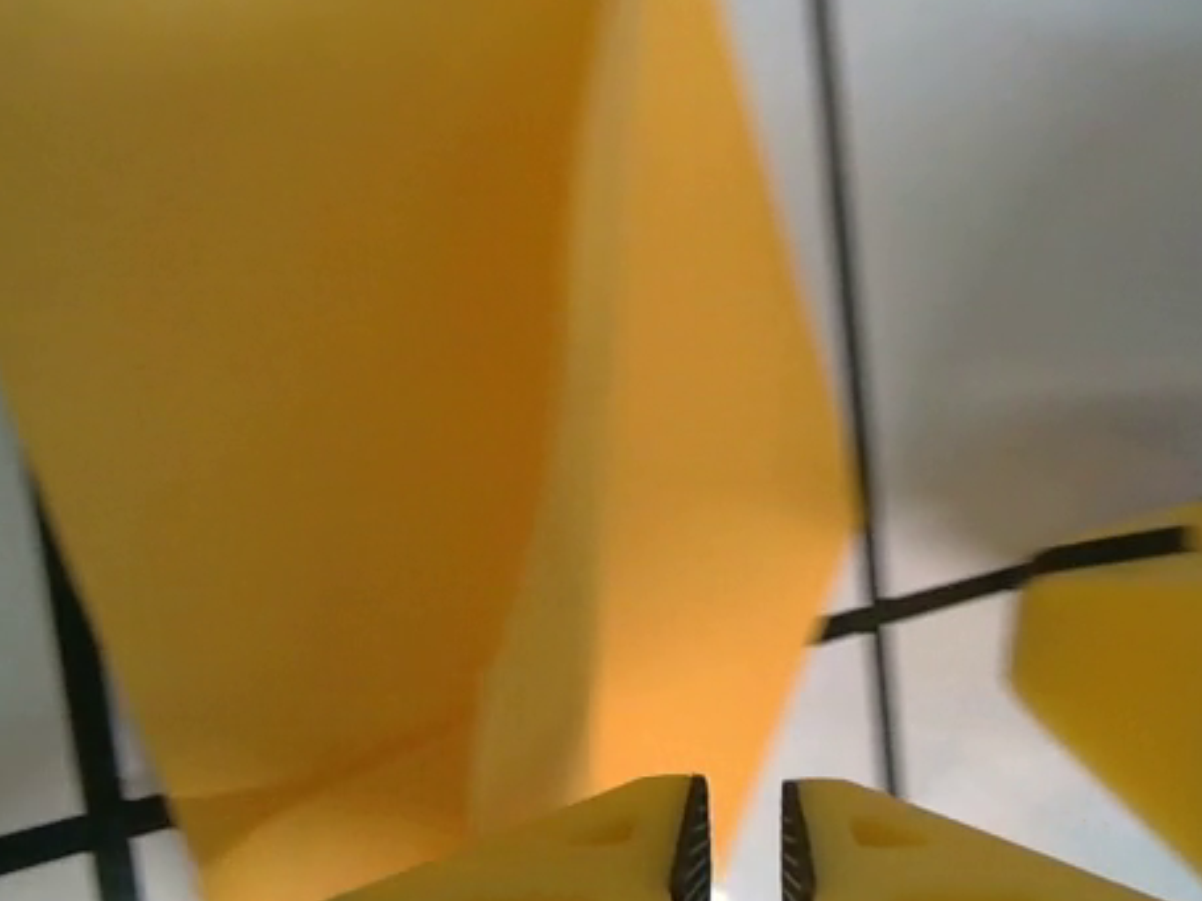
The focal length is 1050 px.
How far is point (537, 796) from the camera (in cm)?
12.9
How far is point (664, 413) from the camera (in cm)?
13.7
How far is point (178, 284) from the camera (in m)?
0.108
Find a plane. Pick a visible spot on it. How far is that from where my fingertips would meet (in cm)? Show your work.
Where the fingertips would meet: pixel (747, 825), depth ≈ 9.4 cm
Plane: pixel (371, 281), depth ≈ 11.7 cm
Ahead = object depth − fingertip depth = 11.7 − 9.4 = 2.3 cm
Right of the fingertips ≈ -4.2 cm
Down from the fingertips ≈ -5.3 cm
Straight-line distance = √(ahead² + right² + down²) = √(2.3² + (-4.2)² + (-5.3)²) = 7.1 cm
